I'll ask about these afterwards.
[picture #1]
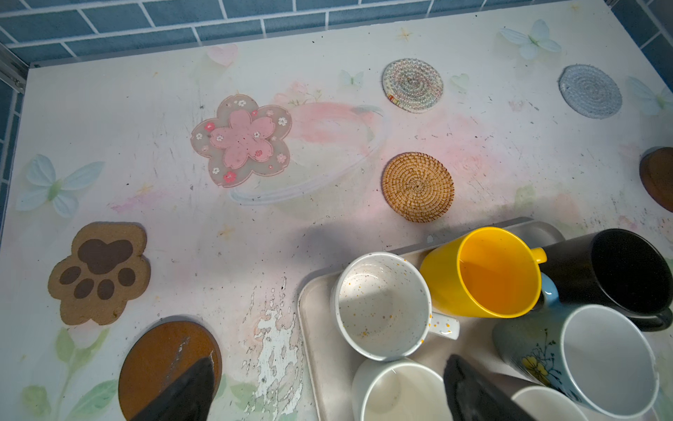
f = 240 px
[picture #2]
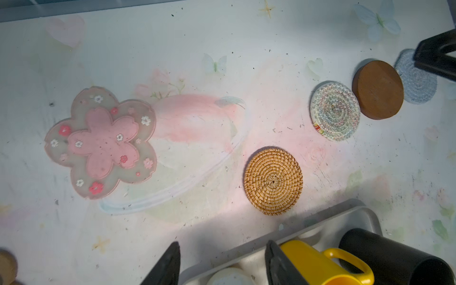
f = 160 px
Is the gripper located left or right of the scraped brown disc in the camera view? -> left
